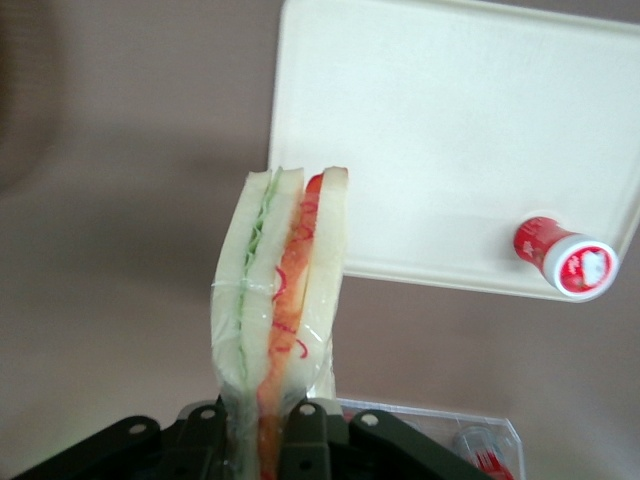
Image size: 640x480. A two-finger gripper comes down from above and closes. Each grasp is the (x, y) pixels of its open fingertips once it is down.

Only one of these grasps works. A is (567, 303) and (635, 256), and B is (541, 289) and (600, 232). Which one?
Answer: B

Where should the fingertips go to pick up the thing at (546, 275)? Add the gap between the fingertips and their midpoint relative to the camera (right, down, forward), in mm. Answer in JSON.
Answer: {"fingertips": [[536, 287], [593, 223]], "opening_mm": 78, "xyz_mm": [232, 11, 370]}

